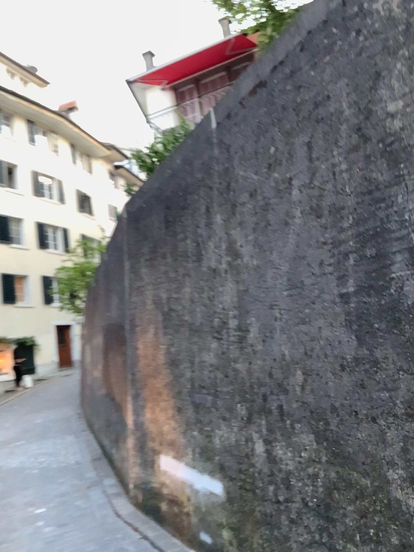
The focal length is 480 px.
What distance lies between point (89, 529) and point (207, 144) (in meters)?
3.09

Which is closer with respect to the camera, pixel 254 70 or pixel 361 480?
pixel 361 480

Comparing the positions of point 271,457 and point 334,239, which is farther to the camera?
point 271,457

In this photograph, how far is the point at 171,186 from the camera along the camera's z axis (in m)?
3.65

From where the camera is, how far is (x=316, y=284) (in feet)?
7.33

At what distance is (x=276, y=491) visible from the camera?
239 centimetres

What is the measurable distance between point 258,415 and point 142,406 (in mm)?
1658

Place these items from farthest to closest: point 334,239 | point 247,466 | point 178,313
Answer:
point 178,313
point 247,466
point 334,239

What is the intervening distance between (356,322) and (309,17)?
1.54 meters

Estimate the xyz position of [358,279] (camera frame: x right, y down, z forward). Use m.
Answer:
(0.64, 0.02, 2.02)

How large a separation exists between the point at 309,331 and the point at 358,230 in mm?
529

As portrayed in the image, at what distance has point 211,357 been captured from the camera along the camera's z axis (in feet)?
9.91

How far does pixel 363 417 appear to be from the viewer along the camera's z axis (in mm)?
1955

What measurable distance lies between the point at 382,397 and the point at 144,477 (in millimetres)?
2574

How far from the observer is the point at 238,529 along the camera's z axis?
8.69 ft

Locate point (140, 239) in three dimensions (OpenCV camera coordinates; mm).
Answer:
(-589, -322, 4237)

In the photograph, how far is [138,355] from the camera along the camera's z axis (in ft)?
13.4

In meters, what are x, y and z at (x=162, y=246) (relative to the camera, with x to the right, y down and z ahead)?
(-0.35, -0.23, 3.73)

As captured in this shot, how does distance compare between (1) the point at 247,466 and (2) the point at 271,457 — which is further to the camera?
(1) the point at 247,466

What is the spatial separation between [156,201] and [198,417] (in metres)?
1.76

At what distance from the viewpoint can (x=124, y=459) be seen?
4411mm

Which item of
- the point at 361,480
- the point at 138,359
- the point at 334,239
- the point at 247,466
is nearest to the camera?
the point at 361,480

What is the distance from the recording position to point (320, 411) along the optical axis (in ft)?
7.08
